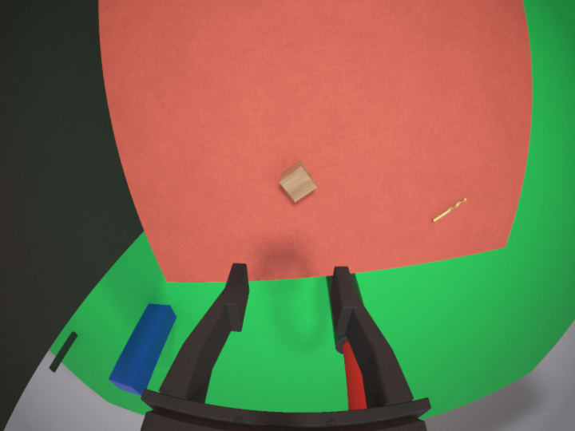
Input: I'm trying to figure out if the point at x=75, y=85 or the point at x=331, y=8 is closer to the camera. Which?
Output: the point at x=331, y=8
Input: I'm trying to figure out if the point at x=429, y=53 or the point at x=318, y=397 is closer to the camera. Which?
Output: the point at x=429, y=53
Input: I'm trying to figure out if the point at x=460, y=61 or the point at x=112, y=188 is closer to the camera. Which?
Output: the point at x=460, y=61
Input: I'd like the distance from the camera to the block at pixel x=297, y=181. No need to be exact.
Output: 311 mm
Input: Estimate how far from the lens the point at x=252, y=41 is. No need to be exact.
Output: 262 mm
